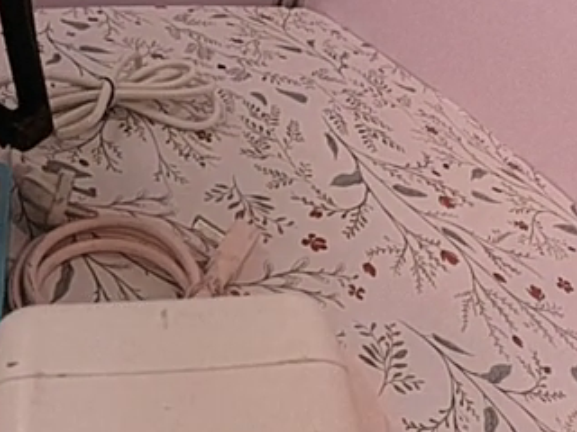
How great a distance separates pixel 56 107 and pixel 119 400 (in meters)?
0.364

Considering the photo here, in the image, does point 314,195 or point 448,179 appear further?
point 448,179

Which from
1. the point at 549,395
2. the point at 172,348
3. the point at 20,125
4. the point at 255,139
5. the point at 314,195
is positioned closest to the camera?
the point at 172,348

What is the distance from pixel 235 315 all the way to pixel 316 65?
1.890ft

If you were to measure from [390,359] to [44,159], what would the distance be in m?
0.251

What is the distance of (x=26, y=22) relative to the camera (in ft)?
0.630

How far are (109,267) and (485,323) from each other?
9.41 inches

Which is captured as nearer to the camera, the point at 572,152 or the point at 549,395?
the point at 549,395

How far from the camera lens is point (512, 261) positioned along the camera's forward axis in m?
0.455

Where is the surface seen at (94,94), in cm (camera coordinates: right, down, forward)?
(-13.7, -8.8, 41.9)

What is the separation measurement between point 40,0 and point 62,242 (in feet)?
1.352

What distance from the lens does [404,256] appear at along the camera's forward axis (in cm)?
41.6

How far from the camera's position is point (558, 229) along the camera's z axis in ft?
1.703

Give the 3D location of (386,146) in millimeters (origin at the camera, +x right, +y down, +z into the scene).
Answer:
(87, -60, 538)

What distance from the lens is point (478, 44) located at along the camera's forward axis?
0.634 m

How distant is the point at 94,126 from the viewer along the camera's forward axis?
0.427 m

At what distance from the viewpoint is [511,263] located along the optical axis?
0.452 m

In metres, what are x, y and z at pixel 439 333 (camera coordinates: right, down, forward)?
(0.093, 0.071, 0.365)

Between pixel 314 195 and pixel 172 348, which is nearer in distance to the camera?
pixel 172 348

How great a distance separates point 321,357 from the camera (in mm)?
90

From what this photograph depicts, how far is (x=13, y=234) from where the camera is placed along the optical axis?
0.318m

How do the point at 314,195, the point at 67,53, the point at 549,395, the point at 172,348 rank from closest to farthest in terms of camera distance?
the point at 172,348
the point at 549,395
the point at 314,195
the point at 67,53

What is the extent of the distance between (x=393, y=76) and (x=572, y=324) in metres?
0.369
